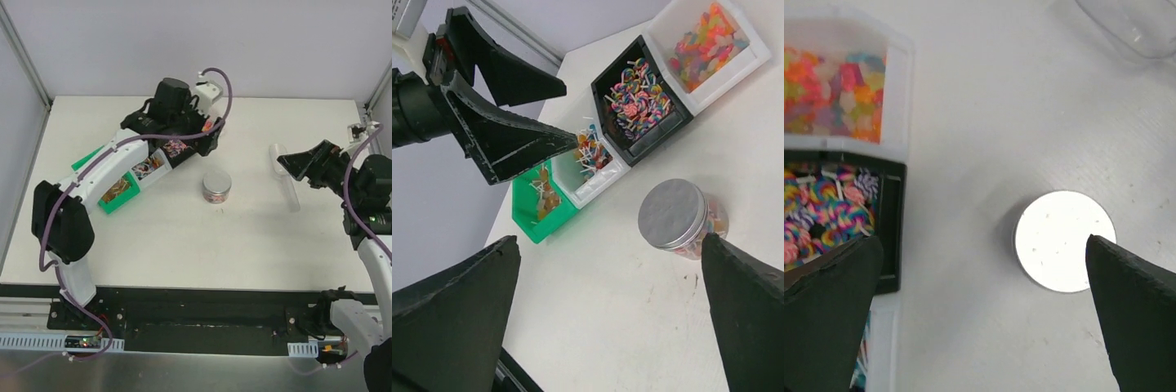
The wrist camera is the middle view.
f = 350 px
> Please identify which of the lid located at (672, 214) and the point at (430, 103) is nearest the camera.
The point at (430, 103) is closest.
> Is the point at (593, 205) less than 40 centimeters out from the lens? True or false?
false
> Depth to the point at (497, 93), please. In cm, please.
I'd say 36.8 centimeters.
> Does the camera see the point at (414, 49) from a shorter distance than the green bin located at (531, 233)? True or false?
true
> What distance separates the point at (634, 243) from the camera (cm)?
Roughly 50.9 centimeters.
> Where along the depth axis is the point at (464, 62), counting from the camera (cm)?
Depth: 31.6 centimeters.
